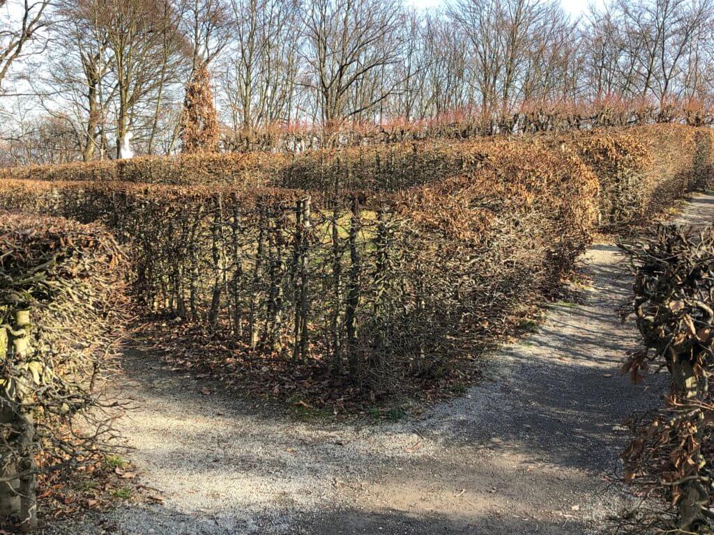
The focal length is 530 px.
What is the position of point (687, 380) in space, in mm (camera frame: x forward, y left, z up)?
(2580, -1596, -546)

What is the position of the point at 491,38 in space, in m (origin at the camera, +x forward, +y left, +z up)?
(29.77, -7.51, 12.74)

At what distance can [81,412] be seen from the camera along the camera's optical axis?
3.52 m

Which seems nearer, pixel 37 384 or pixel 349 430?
pixel 37 384

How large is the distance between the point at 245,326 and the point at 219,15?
2706 centimetres

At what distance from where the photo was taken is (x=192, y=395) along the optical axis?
5863mm

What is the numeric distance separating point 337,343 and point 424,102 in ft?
103

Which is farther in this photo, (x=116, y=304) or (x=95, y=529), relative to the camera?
(x=116, y=304)

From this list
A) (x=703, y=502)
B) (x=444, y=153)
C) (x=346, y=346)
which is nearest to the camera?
(x=703, y=502)

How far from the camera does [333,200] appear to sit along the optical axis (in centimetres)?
564

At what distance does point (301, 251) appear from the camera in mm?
5723

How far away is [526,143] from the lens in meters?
12.9

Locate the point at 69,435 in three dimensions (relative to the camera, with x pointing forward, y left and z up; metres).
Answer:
(4.47, 2.40, -1.40)

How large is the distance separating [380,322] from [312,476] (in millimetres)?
1620

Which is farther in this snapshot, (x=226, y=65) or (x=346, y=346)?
(x=226, y=65)

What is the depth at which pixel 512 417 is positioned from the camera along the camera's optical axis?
5152 mm

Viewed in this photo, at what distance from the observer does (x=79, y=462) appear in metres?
3.41

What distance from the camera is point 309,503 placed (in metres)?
3.90

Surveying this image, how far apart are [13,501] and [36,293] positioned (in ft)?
4.22

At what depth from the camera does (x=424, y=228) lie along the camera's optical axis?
5.44 m

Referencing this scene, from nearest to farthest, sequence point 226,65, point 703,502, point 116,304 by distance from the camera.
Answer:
point 703,502, point 116,304, point 226,65

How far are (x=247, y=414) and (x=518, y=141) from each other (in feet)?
36.7

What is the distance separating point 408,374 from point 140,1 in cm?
2550
